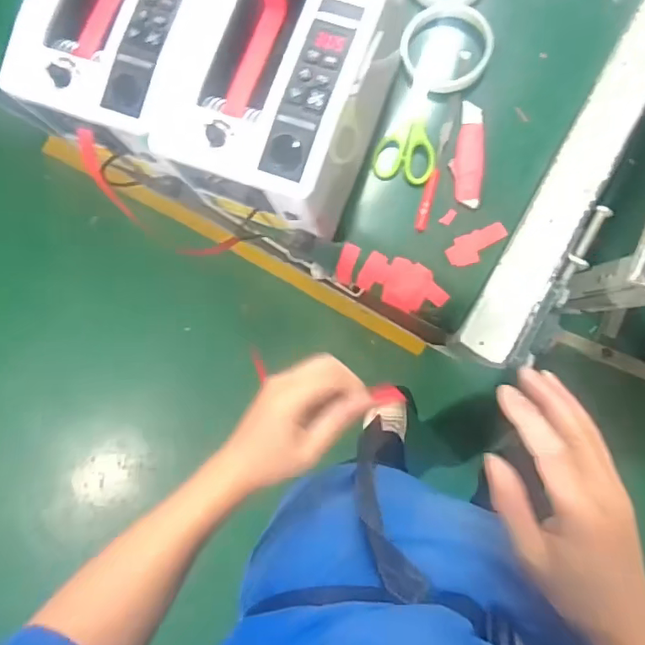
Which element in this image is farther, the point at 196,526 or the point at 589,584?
the point at 196,526

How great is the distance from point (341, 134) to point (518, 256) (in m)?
0.204

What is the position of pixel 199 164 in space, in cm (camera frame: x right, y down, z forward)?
(-9.2, -11.8, 39.1)

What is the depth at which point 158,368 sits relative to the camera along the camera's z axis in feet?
4.730

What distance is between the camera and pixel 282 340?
4.662ft

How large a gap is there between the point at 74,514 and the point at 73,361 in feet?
1.251

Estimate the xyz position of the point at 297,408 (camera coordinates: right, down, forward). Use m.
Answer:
(-0.017, 0.056, 0.361)

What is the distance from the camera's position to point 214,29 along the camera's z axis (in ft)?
1.260

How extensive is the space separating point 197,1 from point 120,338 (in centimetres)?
115.7

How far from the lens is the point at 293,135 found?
1.222 feet

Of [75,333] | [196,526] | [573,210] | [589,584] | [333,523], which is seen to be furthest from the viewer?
[75,333]

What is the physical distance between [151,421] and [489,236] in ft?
3.840

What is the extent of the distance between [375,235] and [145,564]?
1.083 feet

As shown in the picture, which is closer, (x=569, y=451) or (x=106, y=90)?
(x=569, y=451)

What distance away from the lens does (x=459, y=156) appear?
19.63 inches

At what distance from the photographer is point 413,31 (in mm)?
504

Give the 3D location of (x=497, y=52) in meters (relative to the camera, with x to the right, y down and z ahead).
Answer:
(0.170, -0.263, 0.503)

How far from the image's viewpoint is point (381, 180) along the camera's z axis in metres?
0.508

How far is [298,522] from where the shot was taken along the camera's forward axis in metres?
0.447

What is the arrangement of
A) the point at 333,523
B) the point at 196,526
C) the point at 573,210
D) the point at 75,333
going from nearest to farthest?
the point at 196,526, the point at 333,523, the point at 573,210, the point at 75,333

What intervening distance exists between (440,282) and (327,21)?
24.9cm

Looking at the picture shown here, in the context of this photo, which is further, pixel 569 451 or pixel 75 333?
pixel 75 333

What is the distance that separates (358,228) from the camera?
51.4cm
